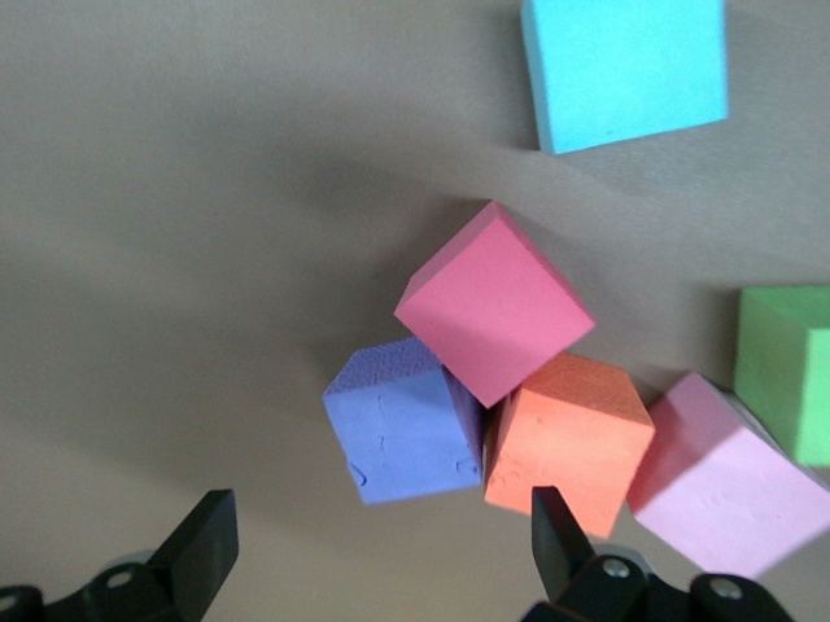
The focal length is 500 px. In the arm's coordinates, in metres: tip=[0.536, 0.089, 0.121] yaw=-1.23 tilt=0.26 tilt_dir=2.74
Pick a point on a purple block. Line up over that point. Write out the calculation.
Purple block: pixel (405, 420)
Going straight down, the gripper lands at: (416, 408)
Offset right in the picture ≈ -0.005 m
Offset up in the picture ≈ -0.006 m
Picture right, in the arm's axes = (cos(yaw), sin(yaw)) = (cos(-1.23), sin(-1.23)) = (0.334, -0.942)
Picture up, in the arm's axes = (-sin(yaw), cos(yaw)) = (0.942, 0.334)
Move = offset right * picture right + offset up * picture up = -0.005 * (0.334, -0.942) + (-0.006) * (0.942, 0.334) = (-0.007, 0.003) m
Goal = tip + move = (0.536, 0.089) + (-0.007, 0.003) = (0.529, 0.092) m
Length of the move = sqrt((-0.007)^2 + 0.003^2) = 0.008 m
Lined up before moving (within 0.02 m)? 0.008 < 0.02, so yes
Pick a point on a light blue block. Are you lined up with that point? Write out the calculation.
Light blue block: pixel (624, 70)
Going straight down, the gripper lands at: (416, 408)
Offset right in the picture ≈ 0.073 m
Offset up in the picture ≈ 0.134 m
Picture right, in the arm's axes = (cos(yaw), sin(yaw)) = (cos(-1.23), sin(-1.23)) = (0.334, -0.942)
Picture up, in the arm's axes = (-sin(yaw), cos(yaw)) = (0.942, 0.334)
Move = offset right * picture right + offset up * picture up = 0.073 * (0.334, -0.942) + 0.134 * (0.942, 0.334) = (0.151, -0.024) m
Goal = tip + move = (0.536, 0.089) + (0.151, -0.024) = (0.687, 0.065) m
Length of the move = sqrt(0.151^2 + (-0.024)^2) = 0.153 m
Lined up (within 0.02 m)? 0.153 >= 0.02, so no
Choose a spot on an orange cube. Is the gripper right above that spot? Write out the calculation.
Orange cube: pixel (572, 430)
Going straight down, the gripper lands at: (416, 408)
Offset right in the picture ≈ 0.067 m
Offset up in the picture ≈ -0.006 m
Picture right, in the arm's axes = (cos(yaw), sin(yaw)) = (cos(-1.23), sin(-1.23)) = (0.334, -0.942)
Picture up, in the arm's axes = (-sin(yaw), cos(yaw)) = (0.942, 0.334)
Move = offset right * picture right + offset up * picture up = 0.067 * (0.334, -0.942) + (-0.006) * (0.942, 0.334) = (0.017, -0.065) m
Goal = tip + move = (0.536, 0.089) + (0.017, -0.065) = (0.553, 0.024) m
Length of the move = sqrt(0.017^2 + (-0.065)^2) = 0.067 m
Lined up (within 0.02 m)? 0.067 >= 0.02, so no
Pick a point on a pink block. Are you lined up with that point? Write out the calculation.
Pink block: pixel (716, 491)
Going straight down, the gripper lands at: (416, 408)
Offset right in the picture ≈ 0.128 m
Offset up in the picture ≈ -0.030 m
Picture right, in the arm's axes = (cos(yaw), sin(yaw)) = (cos(-1.23), sin(-1.23)) = (0.334, -0.942)
Picture up, in the arm's axes = (-sin(yaw), cos(yaw)) = (0.942, 0.334)
Move = offset right * picture right + offset up * picture up = 0.128 * (0.334, -0.942) + (-0.030) * (0.942, 0.334) = (0.014, -0.131) m
Goal = tip + move = (0.536, 0.089) + (0.014, -0.131) = (0.550, -0.042) m
Length of the move = sqrt(0.014^2 + (-0.131)^2) = 0.132 m
Lined up (within 0.02 m)? 0.132 >= 0.02, so no
